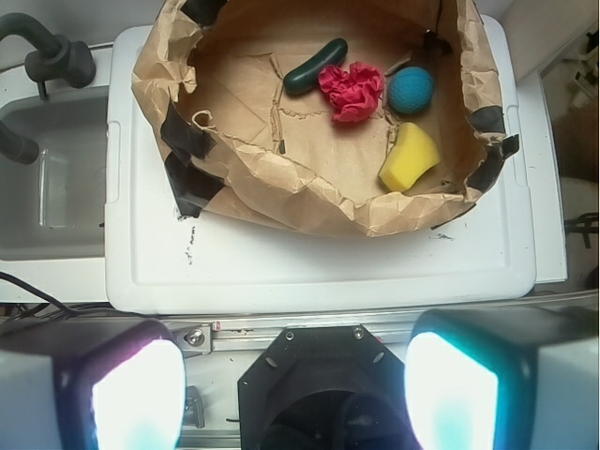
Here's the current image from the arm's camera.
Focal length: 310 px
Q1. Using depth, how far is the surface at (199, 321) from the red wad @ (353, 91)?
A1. About 0.257m, straight-line.

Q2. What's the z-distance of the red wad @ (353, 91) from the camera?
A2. Looks like 0.272m.

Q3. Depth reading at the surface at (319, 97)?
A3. Close to 0.299m.

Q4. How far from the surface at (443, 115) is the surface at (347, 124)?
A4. About 0.087m.

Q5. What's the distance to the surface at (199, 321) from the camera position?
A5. The camera is 0.296m from the surface at (199, 321).

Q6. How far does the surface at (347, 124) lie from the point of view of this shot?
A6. Close to 0.296m.

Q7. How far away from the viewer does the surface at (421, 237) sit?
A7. Close to 0.298m.

